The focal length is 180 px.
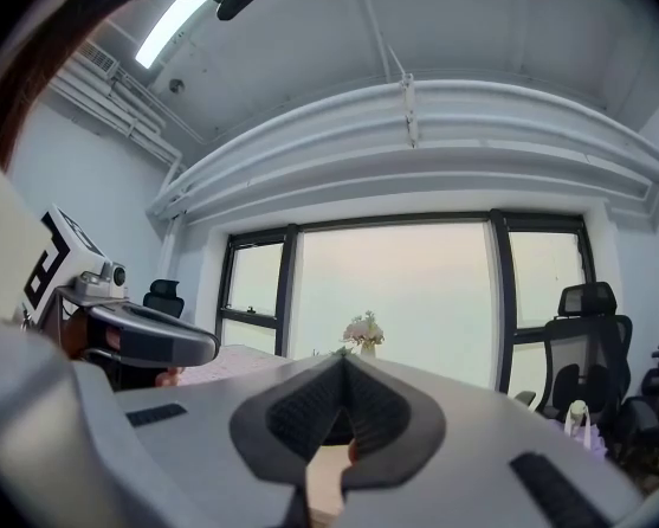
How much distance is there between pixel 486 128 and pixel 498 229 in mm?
704

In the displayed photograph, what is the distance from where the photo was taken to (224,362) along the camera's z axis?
808 millimetres

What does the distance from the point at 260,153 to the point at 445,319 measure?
5.679 feet

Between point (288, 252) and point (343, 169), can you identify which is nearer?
point (343, 169)

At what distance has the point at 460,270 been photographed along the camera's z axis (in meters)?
1.093

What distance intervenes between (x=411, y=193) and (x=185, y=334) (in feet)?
3.982

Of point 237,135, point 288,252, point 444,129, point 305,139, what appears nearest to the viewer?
point 444,129

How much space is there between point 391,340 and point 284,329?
86.9cm

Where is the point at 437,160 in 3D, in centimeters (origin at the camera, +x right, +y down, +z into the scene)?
(71.6, -71.1, 98.7)

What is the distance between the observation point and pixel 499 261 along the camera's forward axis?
0.919m

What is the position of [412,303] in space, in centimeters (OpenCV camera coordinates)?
(59.1, 28.5, 117.9)

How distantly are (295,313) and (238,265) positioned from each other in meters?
0.978

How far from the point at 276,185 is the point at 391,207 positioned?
999 mm

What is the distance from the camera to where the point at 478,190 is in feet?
2.776

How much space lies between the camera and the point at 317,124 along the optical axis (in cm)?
84.5

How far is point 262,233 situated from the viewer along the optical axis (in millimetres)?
1850

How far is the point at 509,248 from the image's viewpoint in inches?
35.33

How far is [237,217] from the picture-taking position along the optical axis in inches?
65.33

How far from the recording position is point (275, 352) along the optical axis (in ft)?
4.718

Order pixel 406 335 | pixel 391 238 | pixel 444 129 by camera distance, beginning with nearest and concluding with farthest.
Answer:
1. pixel 444 129
2. pixel 406 335
3. pixel 391 238

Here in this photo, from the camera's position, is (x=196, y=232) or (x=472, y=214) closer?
(x=472, y=214)

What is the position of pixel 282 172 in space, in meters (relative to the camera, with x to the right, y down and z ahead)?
(-0.365, -0.693, 1.260)

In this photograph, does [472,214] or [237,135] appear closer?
[472,214]
